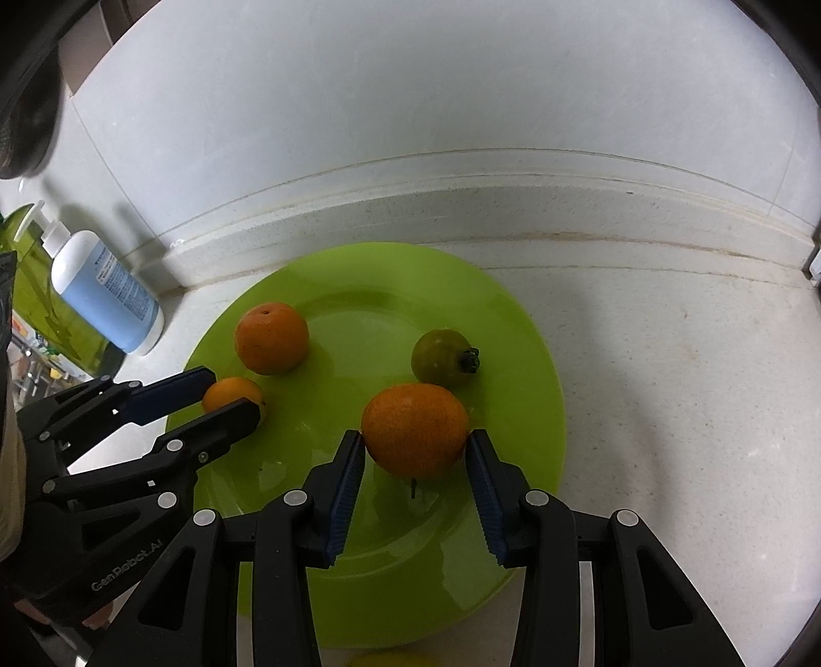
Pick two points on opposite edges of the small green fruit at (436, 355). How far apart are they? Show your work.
Physical size ≈ 3.1 cm
Edge pixels: (412, 349), (479, 367)
Apparent size = √((479 - 412)² + (367 - 349)²) = 69 px
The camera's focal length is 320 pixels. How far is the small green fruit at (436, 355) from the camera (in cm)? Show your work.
Distance from the camera = focal length × physical size / apparent size = 320 × 3.1 / 69 = 14.4 cm
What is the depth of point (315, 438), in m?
0.151
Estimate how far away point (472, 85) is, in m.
0.127
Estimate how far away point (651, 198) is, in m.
0.155
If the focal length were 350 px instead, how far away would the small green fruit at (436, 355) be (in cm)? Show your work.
Distance from the camera = focal length × physical size / apparent size = 350 × 3.1 / 69 = 15.7 cm
